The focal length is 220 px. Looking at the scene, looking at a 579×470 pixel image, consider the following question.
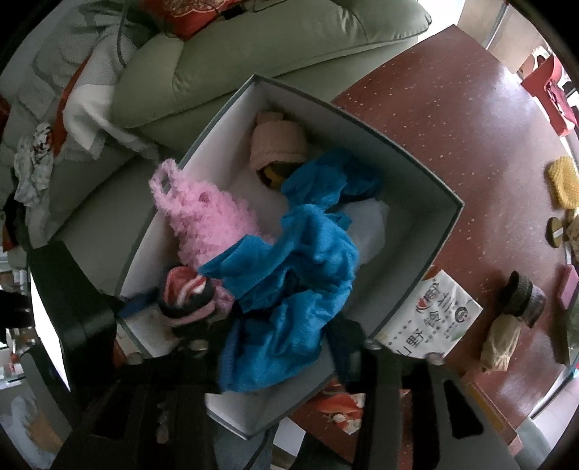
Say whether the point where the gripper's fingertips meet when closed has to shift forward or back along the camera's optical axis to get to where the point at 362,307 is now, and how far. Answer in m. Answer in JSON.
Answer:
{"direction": "forward", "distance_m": 0.061}

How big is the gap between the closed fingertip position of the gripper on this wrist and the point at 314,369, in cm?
9.2

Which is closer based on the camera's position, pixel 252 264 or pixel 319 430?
pixel 252 264

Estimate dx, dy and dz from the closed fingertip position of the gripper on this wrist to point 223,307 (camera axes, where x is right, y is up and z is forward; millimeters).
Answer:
(-55, -17, 59)

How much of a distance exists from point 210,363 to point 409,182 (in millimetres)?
180

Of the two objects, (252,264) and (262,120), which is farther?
(262,120)

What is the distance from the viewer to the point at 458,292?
12.1 cm

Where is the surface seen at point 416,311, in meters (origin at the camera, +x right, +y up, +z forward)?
(0.092, -0.045, 0.130)

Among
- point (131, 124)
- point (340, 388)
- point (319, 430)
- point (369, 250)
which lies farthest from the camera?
point (131, 124)

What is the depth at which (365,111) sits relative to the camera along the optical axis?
0.223m

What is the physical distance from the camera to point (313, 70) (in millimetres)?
454

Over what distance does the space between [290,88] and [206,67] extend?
458 millimetres

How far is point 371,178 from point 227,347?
16.8 centimetres

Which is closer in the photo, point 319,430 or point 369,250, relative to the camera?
point 369,250

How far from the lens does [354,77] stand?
1.578 ft

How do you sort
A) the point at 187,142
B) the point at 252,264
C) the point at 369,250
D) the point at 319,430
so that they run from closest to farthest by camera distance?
the point at 252,264 → the point at 369,250 → the point at 319,430 → the point at 187,142

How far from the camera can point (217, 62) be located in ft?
1.281

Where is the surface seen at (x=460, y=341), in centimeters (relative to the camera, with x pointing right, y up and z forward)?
(21.9, -11.8, 19.3)

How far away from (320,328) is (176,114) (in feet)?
2.190

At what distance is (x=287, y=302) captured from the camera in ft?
0.333

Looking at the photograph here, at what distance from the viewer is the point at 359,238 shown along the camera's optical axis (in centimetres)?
16.9

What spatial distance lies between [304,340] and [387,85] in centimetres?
31.1

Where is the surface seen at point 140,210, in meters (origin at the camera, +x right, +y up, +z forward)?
(-0.709, 0.181, 0.927)

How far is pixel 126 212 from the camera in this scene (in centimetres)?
94.5

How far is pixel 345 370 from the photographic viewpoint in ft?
0.237

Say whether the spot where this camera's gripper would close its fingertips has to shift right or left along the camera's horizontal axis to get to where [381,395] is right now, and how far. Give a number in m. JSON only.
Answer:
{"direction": "right", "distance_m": 0.029}

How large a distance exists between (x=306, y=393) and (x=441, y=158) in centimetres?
28.7
